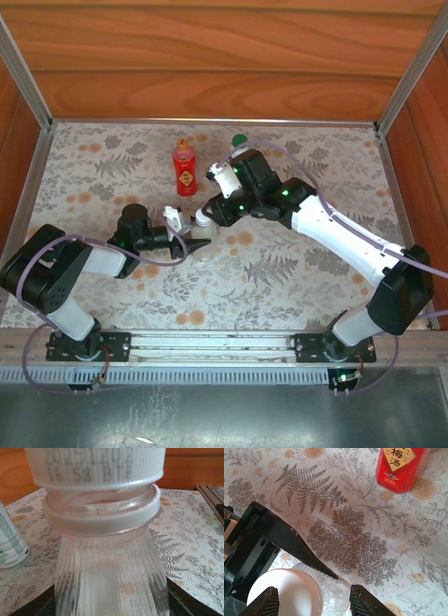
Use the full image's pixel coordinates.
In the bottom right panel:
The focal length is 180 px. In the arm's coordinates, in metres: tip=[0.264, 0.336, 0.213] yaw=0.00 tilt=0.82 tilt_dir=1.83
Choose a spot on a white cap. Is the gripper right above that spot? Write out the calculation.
White cap: pixel (287, 604)
Going straight down, the gripper lands at: (315, 594)
Gap right in the image ≈ -0.015 m
Gap up in the image ≈ -0.005 m
Image right, in the arm's axes = (cos(yaw), sin(yaw)) = (cos(0.00), sin(0.00)) = (1.000, 0.000)
Image up, in the arm's axes = (-sin(yaw), cos(yaw)) = (0.000, 1.000)
Move = gap right × image right + gap up × image up = -0.015 × (1.000, 0.000) + (-0.005) × (0.000, 1.000) = (-0.015, -0.005) m
Goal = tip + move = (0.264, 0.336) + (-0.015, -0.005) = (0.249, 0.331) m
Distance to move = √((-0.015)² + (-0.005)²) = 0.016 m
Lined up (within 0.02 m)? 0.016 < 0.02, so yes
